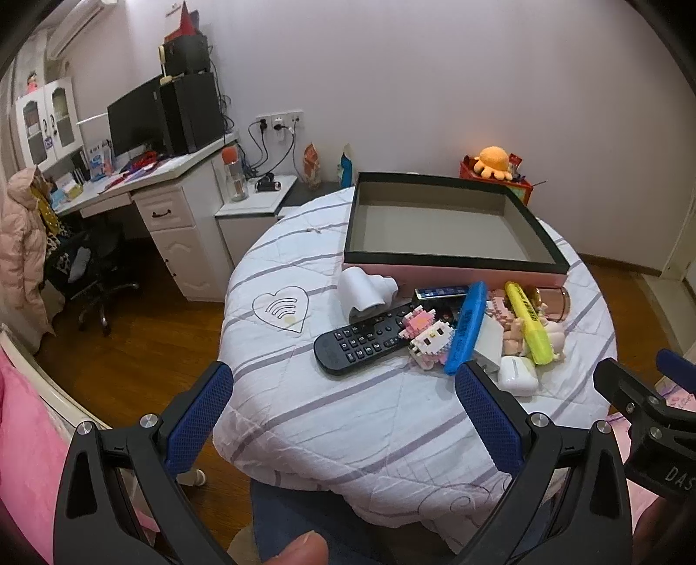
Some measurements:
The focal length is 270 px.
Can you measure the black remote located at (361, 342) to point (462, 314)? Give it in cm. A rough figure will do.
Around 10 cm.
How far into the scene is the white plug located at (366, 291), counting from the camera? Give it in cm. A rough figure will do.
I'd estimate 24 cm.
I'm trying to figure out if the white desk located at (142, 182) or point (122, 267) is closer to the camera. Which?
The white desk located at (142, 182) is closest.
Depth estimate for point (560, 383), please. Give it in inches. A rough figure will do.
Depth: 8 in.
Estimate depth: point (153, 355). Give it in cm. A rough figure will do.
I'd estimate 107 cm.
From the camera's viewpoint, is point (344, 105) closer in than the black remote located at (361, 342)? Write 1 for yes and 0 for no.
0
